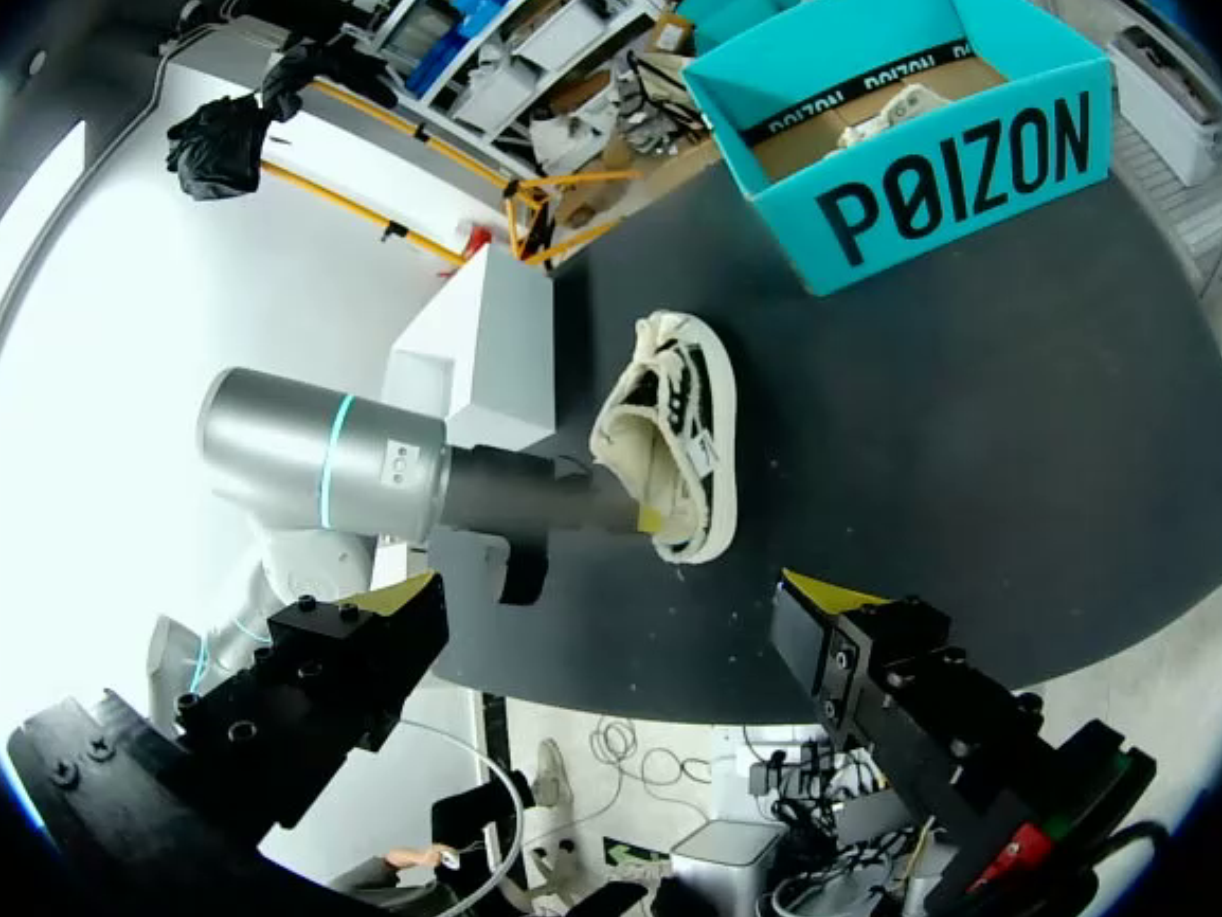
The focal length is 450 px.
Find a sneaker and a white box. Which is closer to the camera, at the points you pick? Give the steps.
Sneaker: pixel (663, 430), depth ≈ 37.9 cm
White box: pixel (486, 102), depth ≈ 169.1 cm
Comparison: 37.9 < 169.1
Closer: sneaker
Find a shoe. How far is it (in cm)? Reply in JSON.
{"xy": [551, 788], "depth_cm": 130.9}
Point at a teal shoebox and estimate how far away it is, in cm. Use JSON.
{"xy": [837, 202], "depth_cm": 28.7}
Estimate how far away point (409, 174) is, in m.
1.805
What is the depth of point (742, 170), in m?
0.337
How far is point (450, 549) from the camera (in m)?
0.746
